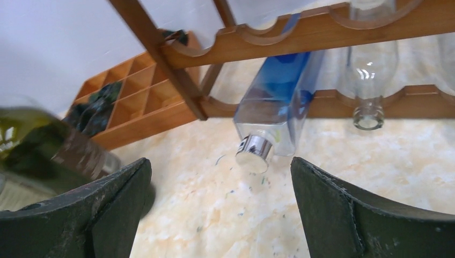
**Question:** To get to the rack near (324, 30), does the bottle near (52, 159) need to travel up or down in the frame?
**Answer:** up

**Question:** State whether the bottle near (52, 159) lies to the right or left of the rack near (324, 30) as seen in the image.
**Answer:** left

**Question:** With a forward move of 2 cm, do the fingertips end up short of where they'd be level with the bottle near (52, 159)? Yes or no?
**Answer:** Yes

